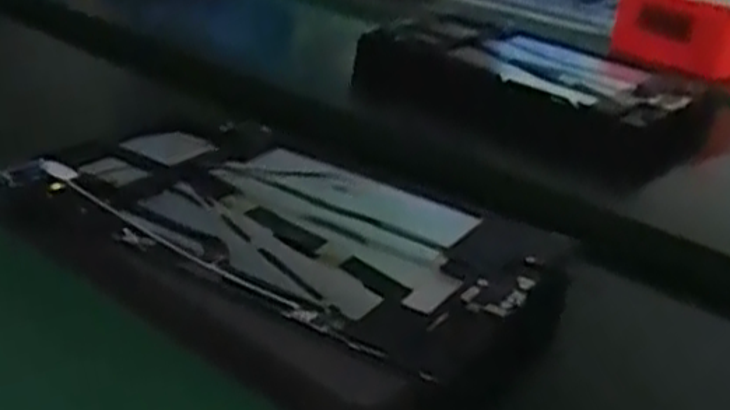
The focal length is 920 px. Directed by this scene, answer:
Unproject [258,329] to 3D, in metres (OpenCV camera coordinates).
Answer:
(-0.042, 0.049, 0.358)

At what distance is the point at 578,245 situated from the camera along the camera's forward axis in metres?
0.43

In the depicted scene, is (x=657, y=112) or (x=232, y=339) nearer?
(x=232, y=339)

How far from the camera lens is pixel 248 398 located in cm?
34.6

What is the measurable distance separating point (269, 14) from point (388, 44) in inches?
13.31

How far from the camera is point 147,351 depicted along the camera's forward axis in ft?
1.25

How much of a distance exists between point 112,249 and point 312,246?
0.289 ft

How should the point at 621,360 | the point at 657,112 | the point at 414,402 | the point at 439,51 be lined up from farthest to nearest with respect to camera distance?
the point at 439,51, the point at 657,112, the point at 621,360, the point at 414,402

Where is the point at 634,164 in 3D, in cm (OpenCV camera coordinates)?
(18.8, -2.8, 64.9)

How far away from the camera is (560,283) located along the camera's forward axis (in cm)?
41.5

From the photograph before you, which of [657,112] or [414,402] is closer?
[414,402]

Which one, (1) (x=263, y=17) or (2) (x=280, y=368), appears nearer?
(2) (x=280, y=368)

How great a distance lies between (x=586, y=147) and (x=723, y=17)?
0.24 m

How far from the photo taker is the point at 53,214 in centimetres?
41.7

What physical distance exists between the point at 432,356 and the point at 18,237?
213 millimetres

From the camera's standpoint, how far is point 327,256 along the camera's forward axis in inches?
15.90

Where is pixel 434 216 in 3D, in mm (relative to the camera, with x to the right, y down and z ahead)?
(33, 5, 444)

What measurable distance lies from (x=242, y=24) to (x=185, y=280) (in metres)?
0.67

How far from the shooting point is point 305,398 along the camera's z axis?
339 mm

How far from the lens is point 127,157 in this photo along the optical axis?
45.9cm

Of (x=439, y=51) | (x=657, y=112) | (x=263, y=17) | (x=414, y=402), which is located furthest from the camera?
(x=263, y=17)

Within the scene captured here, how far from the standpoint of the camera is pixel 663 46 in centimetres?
82.5

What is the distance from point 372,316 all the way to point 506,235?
0.09 meters
